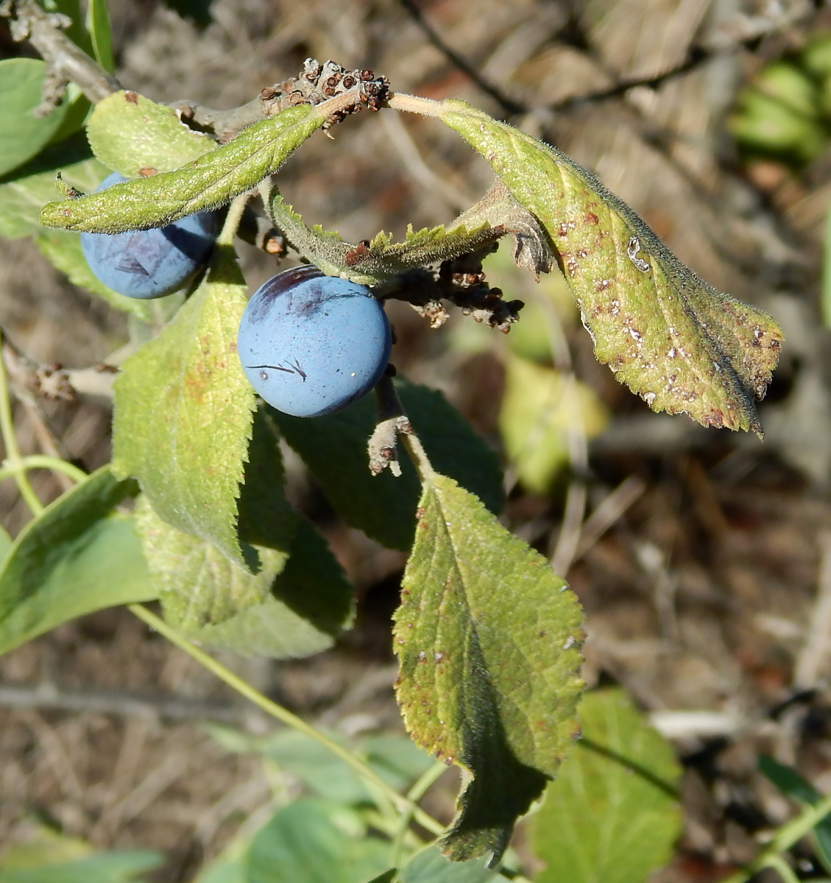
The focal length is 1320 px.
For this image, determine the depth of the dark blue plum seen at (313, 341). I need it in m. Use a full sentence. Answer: The distance from the camera to the dark blue plum seen at (313, 341) is 0.102 m.
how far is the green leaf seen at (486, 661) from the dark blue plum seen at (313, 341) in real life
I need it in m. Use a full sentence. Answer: The direct distance between the dark blue plum seen at (313, 341) and the green leaf seen at (486, 661) works out to 0.033 m.
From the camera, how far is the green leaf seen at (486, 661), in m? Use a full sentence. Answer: The green leaf seen at (486, 661) lies at roughly 0.116 m from the camera.
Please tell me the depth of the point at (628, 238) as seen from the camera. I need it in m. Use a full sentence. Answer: As far as I can tell, the point at (628, 238) is 0.098 m from the camera.
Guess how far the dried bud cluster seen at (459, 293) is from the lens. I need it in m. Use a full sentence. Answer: The dried bud cluster seen at (459, 293) is at a depth of 0.110 m.
